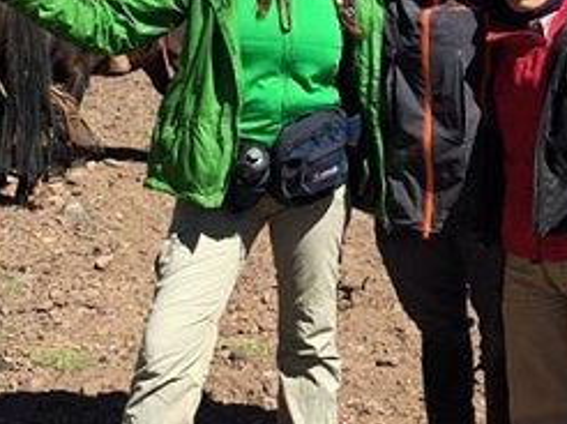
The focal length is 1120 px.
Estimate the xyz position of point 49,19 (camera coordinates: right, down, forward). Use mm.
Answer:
(-668, -557, 3306)

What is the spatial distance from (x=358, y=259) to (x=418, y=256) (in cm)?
395

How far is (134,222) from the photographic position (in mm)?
8234

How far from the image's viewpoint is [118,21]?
11.2ft

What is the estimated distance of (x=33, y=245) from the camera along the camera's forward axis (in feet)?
24.1

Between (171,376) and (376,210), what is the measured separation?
821 mm

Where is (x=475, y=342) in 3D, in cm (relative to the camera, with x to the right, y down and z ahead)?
(108, 73, 623)

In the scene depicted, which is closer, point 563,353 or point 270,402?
point 563,353

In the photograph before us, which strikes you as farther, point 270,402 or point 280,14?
point 270,402

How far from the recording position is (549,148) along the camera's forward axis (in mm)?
3219

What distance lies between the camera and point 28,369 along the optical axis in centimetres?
527

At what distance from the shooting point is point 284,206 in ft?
11.5

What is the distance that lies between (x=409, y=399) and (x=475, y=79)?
224cm

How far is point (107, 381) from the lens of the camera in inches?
205

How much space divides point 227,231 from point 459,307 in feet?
2.85

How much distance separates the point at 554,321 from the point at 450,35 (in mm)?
953

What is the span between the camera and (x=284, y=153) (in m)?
3.39

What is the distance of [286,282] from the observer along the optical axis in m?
3.66

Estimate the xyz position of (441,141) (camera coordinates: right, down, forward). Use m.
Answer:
(0.49, -0.22, 3.47)

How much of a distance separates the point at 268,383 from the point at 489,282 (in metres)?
1.96

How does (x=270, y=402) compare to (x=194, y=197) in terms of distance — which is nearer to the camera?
(x=194, y=197)
